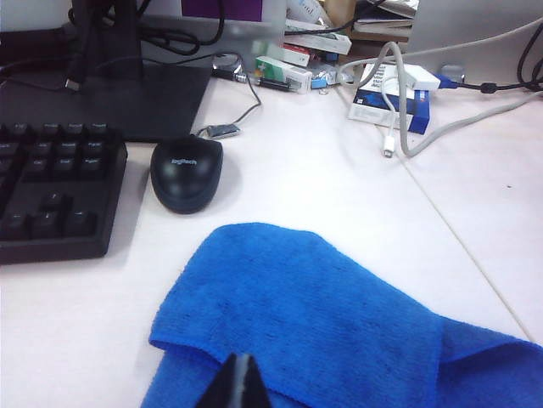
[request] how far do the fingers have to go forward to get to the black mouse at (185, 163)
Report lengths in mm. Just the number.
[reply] 235
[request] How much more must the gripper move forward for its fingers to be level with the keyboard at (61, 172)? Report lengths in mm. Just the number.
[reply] 205
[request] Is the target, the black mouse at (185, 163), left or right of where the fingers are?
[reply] left
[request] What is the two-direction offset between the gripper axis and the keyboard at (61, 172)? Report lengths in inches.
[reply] 6.2 left, then 1.7 down
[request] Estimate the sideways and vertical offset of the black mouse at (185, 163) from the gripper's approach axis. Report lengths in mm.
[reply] 72 left, then 47 down
